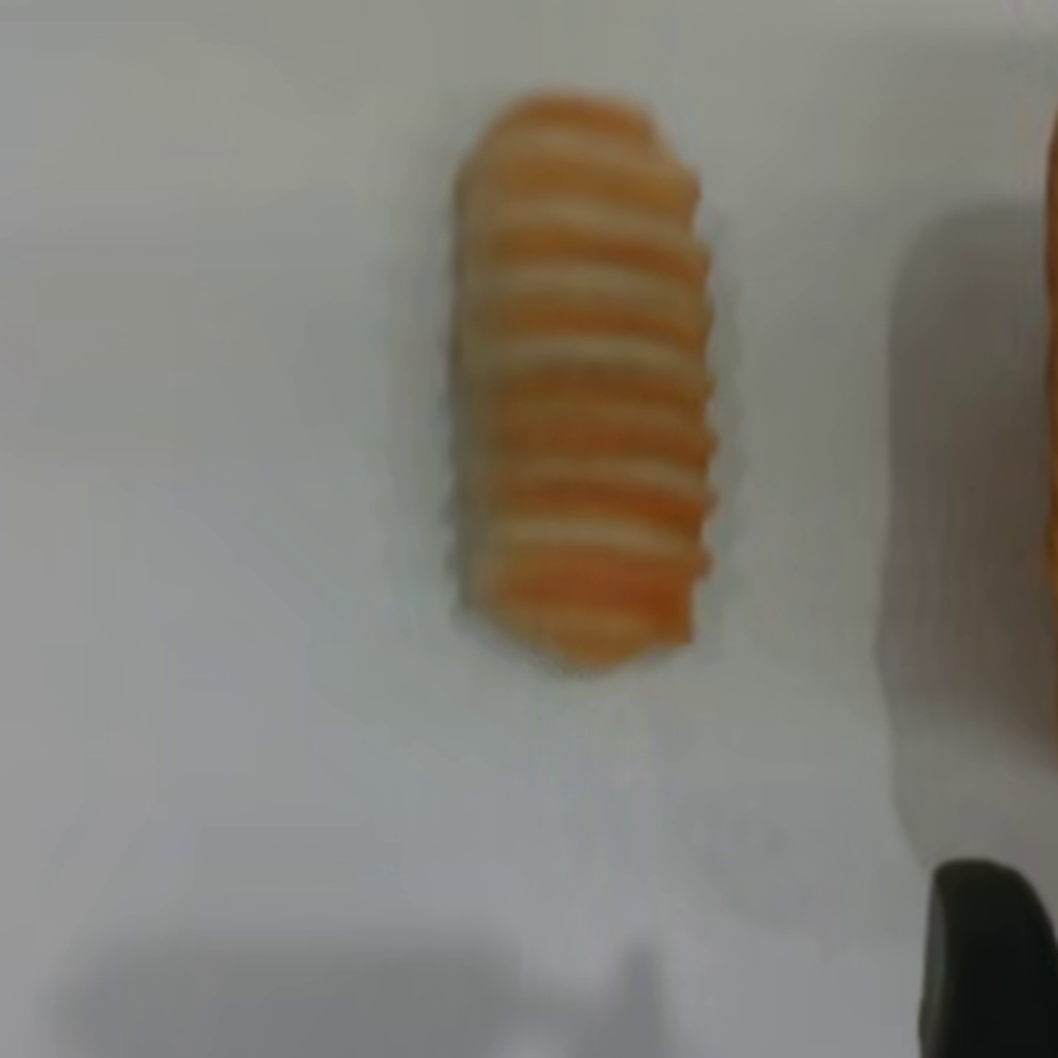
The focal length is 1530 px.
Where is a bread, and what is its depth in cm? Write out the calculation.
Pixel: (581, 307)
Edges: (584, 99), (584, 667)
Apparent span = 667 - 99 = 568 px
Physical span ≈ 14.3 cm
Depth = focal length × physical span / apparent span = 1530 × 14.3 / 568 = 38.5 cm
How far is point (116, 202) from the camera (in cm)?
38.8
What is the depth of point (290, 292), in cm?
39.1
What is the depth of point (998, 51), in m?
0.452
